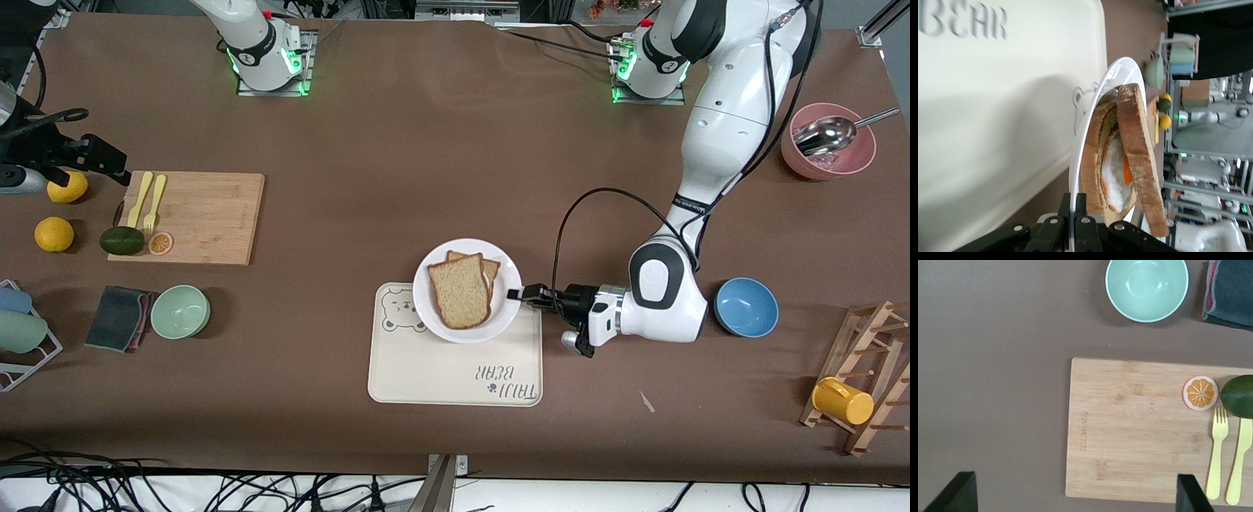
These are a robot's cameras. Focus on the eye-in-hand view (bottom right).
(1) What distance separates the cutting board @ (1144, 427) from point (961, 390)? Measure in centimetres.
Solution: 31.1
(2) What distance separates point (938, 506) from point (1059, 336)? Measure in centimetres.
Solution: 44.5
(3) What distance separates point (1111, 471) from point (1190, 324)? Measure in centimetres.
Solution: 27.7
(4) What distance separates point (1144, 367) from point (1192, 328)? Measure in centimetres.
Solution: 10.1
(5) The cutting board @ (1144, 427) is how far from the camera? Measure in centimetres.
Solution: 56.3
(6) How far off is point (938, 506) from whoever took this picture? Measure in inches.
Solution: 5.0
